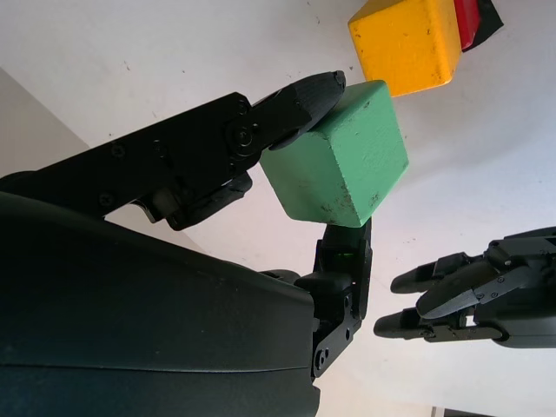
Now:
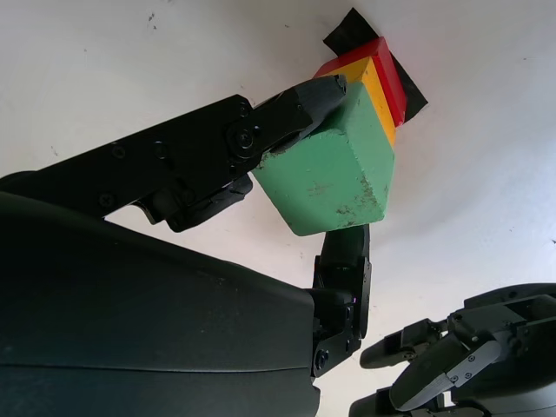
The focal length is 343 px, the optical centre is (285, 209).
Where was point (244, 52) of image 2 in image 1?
out of view
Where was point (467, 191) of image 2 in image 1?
[531, 132]
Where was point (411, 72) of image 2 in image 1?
out of view
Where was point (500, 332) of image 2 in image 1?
[535, 260]
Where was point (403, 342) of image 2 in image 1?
[435, 271]
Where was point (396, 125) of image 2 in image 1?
[464, 50]
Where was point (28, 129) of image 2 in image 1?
[103, 45]
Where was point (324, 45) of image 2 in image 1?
out of view
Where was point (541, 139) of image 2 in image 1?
out of view
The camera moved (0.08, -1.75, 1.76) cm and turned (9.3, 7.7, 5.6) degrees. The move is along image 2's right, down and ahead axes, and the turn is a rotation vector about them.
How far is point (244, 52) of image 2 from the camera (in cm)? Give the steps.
In image 1: out of view, so can't triangulate
Depth ≈ 27.0 cm
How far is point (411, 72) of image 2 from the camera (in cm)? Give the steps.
In image 1: out of view, so can't triangulate
Depth ≈ 24.5 cm
